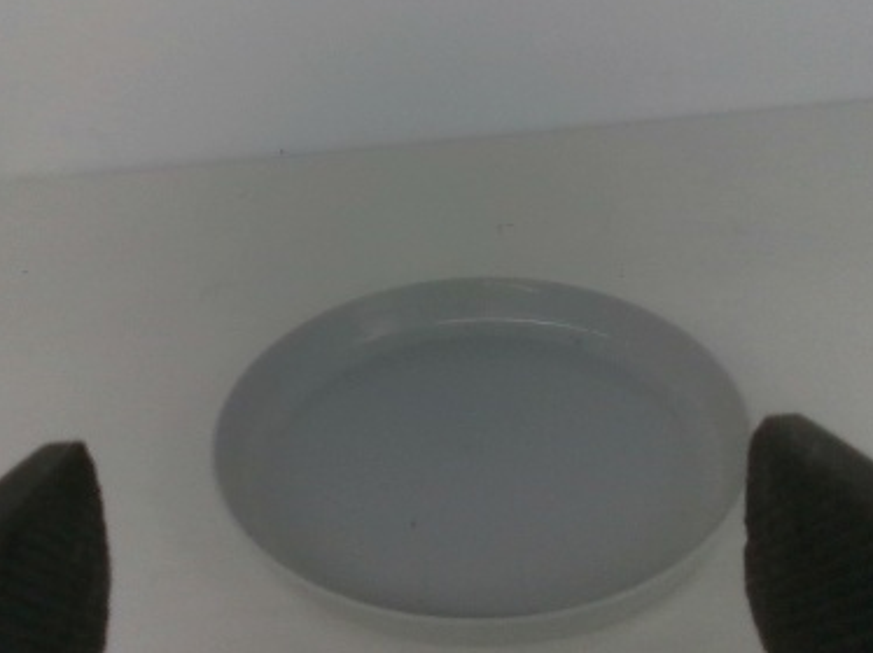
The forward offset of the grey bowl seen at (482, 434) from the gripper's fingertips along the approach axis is 236 mm.
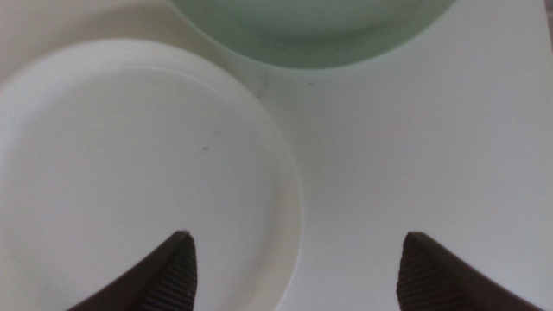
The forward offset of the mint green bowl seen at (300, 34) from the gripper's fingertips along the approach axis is 122 mm.
